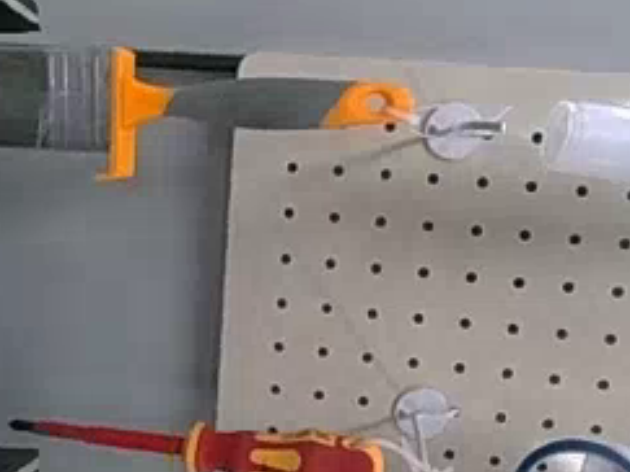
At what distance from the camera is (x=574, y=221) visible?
0.34 meters

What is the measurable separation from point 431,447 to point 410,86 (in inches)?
8.96

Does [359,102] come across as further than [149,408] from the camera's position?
No

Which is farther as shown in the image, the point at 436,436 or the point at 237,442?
the point at 436,436

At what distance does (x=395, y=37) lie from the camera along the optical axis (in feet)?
1.20

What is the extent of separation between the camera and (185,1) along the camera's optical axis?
0.38 m

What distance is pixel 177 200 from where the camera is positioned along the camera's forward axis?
1.302 feet

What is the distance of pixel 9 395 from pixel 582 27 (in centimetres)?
48.3

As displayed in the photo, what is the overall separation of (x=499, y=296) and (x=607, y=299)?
0.06 metres

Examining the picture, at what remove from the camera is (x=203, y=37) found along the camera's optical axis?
384 mm

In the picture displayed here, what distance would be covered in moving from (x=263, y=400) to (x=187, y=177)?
16.2 centimetres

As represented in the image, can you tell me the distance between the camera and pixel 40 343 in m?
0.42

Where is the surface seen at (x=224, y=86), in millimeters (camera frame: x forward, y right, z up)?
(268, -43, 71)

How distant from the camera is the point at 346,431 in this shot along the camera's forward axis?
0.36 meters

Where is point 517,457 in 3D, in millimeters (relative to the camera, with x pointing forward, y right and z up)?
(351, 128, -141)

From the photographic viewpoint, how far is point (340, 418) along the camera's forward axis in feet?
1.19

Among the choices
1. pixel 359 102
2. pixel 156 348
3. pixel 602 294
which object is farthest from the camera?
pixel 156 348

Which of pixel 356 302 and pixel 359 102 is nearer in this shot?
pixel 359 102

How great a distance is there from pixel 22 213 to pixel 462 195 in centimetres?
31.4

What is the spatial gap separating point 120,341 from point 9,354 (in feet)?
0.31

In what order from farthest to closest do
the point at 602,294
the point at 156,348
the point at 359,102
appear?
the point at 156,348 > the point at 602,294 > the point at 359,102

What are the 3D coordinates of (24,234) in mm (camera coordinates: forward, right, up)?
(415, -216, 1)

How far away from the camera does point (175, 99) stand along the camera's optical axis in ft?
0.89
